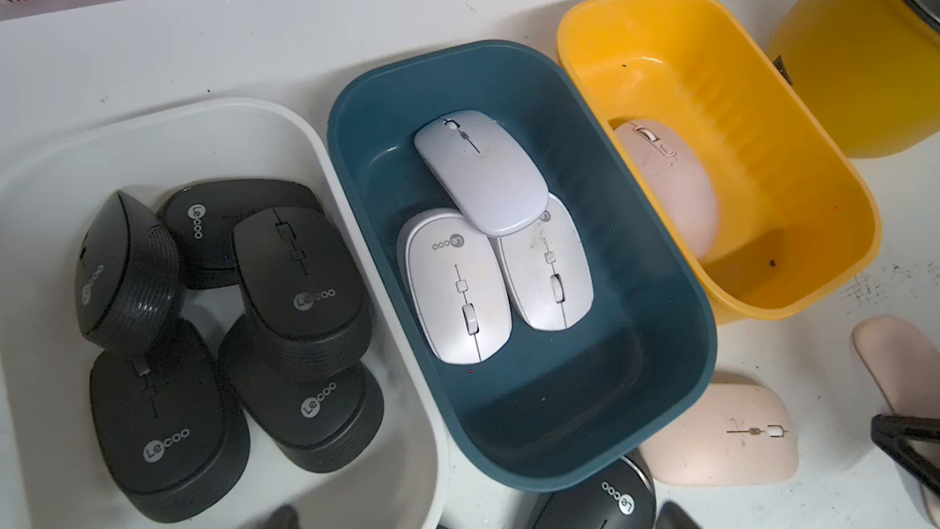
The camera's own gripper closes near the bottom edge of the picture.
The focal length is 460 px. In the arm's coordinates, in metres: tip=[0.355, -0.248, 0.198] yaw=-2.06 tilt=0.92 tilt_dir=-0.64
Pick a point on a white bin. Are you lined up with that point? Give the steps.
White bin: at (16, 203)
Spot straight below the gripper: (422, 506)
Gap right in the picture ≈ -0.205 m
Gap up in the picture ≈ 0.127 m
Picture right, in the arm's axes = (cos(yaw), sin(yaw)) = (cos(-2.06), sin(-2.06)) = (-0.470, -0.883)
Picture up, in the arm's axes = (-sin(yaw), cos(yaw)) = (0.883, -0.470)
Move = gap right × picture right + gap up × picture up = -0.205 × (-0.470, -0.883) + 0.127 × (0.883, -0.470) = (0.208, 0.121) m
New position = tip + move = (0.355, -0.248) + (0.208, 0.121) = (0.563, -0.127) m
Length of the move = √(0.208² + 0.121²) = 0.241 m
Lined up (within 0.02 m)? 0.241 ≥ 0.02, so no
